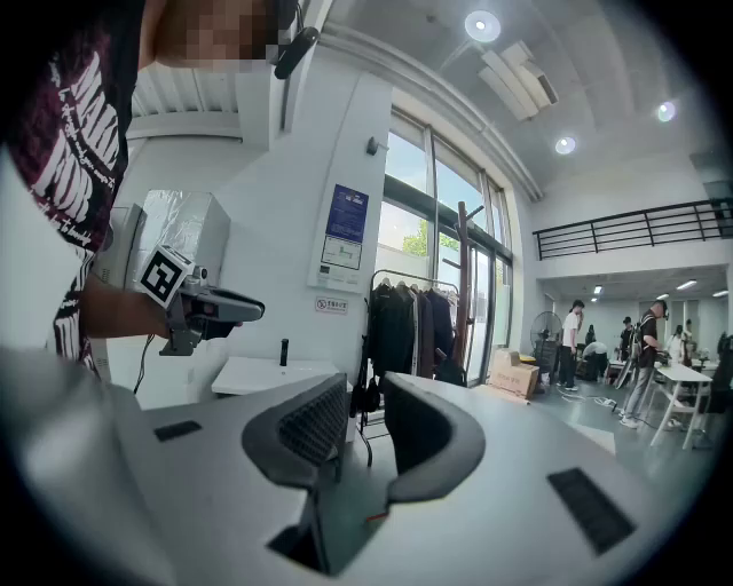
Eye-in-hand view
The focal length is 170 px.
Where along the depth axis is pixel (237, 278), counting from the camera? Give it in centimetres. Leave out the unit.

99.3

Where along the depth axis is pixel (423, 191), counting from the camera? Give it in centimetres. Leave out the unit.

200.8

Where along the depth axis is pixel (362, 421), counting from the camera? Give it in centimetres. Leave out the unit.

120.5

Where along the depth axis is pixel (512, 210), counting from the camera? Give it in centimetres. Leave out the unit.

319.9

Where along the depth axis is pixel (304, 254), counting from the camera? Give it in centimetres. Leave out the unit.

117.5

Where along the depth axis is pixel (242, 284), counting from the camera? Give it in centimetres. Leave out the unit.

100.6

